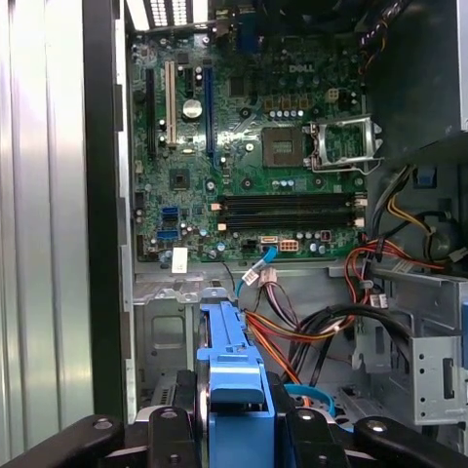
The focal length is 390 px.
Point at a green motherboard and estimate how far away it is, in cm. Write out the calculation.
Pixel: (226, 185)
Edge pixels: (247, 53), (250, 259)
Size in the image = sqrt((250 - 247)^2 + (259 - 53)^2) = 206 px
Actual size: about 21.9 cm
Depth = focal length * actual size / size in the image = 390 * 21.9 / 206 = 41.5 cm
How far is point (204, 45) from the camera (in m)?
0.408
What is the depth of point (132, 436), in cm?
10.5
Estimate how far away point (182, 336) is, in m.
0.420
